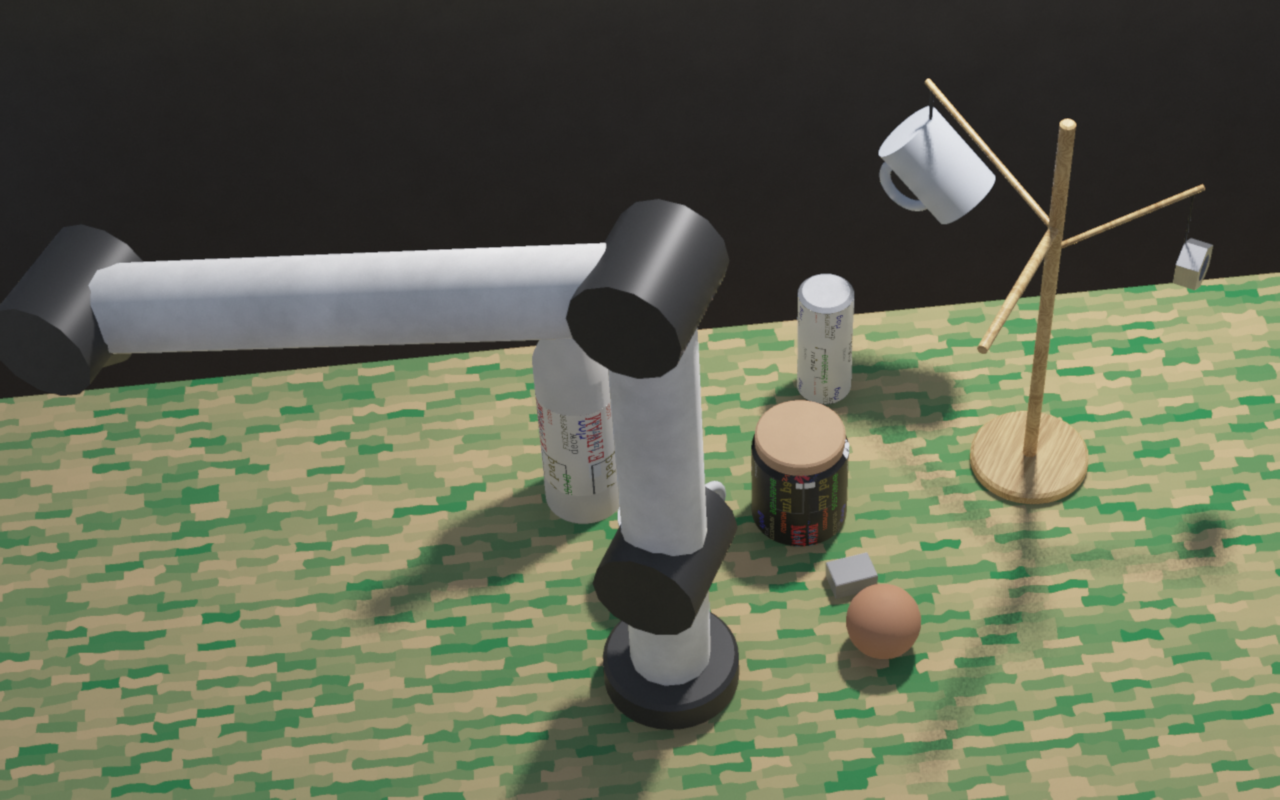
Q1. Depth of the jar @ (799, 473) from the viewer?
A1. roughly 2.20 m

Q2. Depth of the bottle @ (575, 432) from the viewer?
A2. roughly 2.21 m

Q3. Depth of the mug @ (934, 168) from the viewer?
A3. roughly 2.22 m

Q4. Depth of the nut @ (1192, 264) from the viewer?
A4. roughly 2.13 m

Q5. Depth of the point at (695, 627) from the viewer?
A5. roughly 2.08 m

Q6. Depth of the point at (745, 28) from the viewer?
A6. roughly 2.63 m

